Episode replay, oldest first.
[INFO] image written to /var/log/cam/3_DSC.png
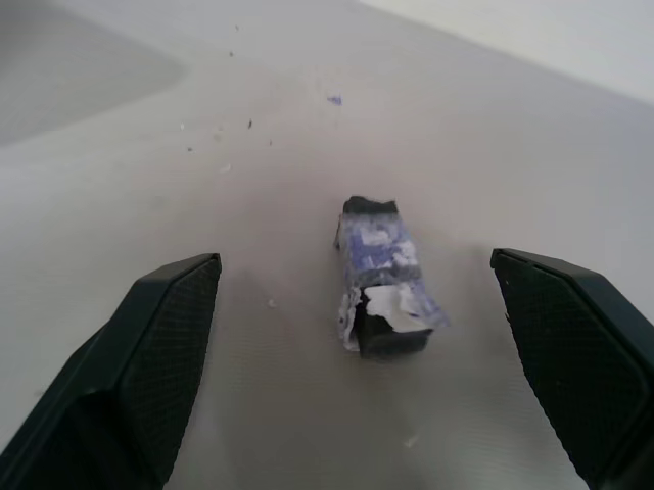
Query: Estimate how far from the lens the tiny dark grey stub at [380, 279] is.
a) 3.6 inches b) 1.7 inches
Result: a)
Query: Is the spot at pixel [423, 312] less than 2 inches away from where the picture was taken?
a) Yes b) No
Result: b)
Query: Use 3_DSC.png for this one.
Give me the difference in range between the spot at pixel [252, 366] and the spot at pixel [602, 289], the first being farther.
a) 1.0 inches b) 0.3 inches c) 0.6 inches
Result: a)
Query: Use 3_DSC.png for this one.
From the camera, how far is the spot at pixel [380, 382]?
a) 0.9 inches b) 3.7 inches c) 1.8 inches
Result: b)
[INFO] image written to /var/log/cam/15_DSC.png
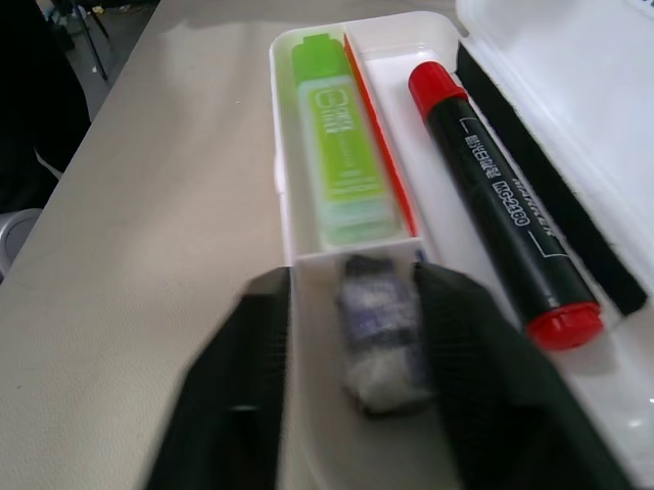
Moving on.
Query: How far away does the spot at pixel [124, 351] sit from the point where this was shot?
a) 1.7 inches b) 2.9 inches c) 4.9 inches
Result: c)
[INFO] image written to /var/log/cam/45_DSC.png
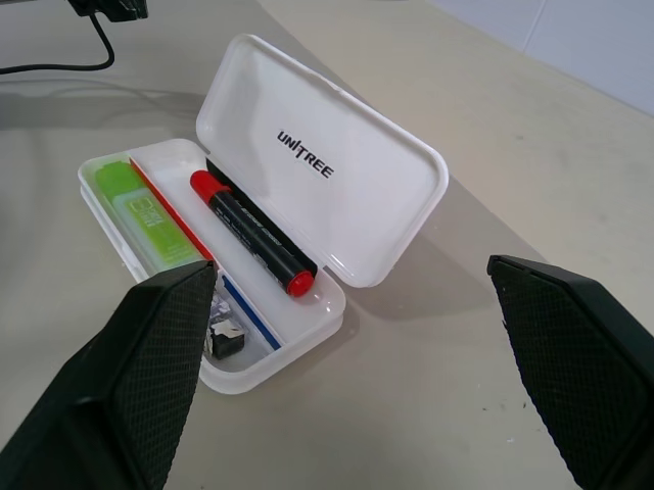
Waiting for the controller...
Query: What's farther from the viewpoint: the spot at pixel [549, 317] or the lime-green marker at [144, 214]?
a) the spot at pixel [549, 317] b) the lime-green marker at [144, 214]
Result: b)
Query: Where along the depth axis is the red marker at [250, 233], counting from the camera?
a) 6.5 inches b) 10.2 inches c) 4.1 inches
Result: b)
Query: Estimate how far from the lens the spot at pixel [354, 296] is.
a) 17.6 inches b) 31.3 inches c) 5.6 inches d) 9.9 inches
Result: d)
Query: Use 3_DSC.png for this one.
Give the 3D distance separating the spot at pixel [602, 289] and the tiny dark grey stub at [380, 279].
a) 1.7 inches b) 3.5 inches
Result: a)
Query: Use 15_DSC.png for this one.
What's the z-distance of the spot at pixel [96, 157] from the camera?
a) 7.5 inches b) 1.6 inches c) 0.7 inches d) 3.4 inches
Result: a)
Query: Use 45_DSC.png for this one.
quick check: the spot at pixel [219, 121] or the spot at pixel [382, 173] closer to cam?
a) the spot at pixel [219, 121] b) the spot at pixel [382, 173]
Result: b)
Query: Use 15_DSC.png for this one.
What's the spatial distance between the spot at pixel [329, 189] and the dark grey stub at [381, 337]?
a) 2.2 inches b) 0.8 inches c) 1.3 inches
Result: a)
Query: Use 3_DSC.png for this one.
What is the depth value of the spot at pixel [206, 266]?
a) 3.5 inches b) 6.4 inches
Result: a)
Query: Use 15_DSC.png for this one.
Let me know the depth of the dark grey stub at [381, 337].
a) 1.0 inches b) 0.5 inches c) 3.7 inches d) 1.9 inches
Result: c)
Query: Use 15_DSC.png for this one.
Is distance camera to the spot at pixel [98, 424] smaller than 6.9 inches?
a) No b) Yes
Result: b)
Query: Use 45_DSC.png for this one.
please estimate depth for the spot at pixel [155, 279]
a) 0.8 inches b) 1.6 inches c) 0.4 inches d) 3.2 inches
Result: d)
